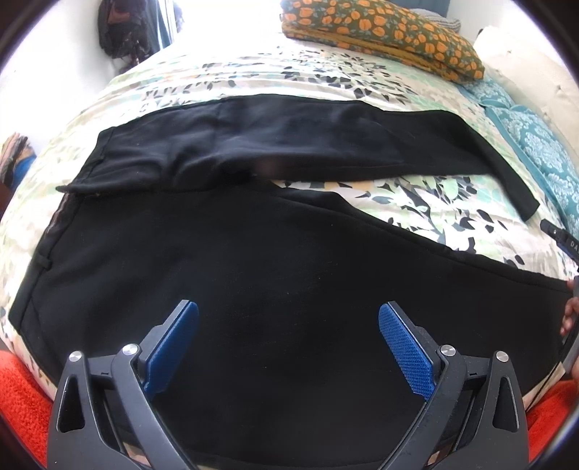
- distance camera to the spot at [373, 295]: 15.1 centimeters
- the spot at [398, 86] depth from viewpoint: 46.7 centimeters
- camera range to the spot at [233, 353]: 12.6 centimeters
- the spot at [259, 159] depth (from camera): 19.8 centimeters
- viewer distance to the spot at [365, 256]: 16.4 centimeters
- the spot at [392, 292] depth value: 15.3 centimeters
